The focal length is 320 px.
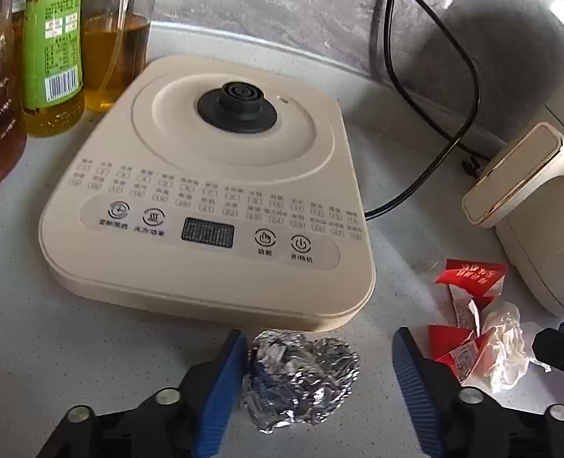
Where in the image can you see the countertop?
(6, 348)

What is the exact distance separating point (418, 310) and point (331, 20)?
0.832ft

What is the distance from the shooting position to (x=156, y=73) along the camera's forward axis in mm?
217

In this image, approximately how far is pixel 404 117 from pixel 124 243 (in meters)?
0.295

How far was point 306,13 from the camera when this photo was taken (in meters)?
0.240

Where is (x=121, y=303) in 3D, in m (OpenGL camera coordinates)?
(-0.069, -0.030, -0.122)

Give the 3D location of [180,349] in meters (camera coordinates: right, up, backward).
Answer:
(-0.047, -0.053, -0.133)

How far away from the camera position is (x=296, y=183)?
0.183 meters

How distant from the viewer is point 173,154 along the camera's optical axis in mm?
169

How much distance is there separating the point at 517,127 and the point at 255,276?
1.314 ft

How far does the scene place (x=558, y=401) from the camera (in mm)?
170

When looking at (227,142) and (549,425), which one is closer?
(549,425)

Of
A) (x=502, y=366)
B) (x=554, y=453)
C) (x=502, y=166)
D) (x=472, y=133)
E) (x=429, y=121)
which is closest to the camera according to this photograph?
(x=554, y=453)

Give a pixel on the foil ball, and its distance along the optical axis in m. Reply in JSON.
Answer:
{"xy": [300, 380], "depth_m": 0.099}

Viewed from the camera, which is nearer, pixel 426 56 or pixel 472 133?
pixel 426 56

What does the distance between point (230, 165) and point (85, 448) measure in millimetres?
153

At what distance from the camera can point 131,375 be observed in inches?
4.66

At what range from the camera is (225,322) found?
13.4 cm

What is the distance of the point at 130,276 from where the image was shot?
0.392ft
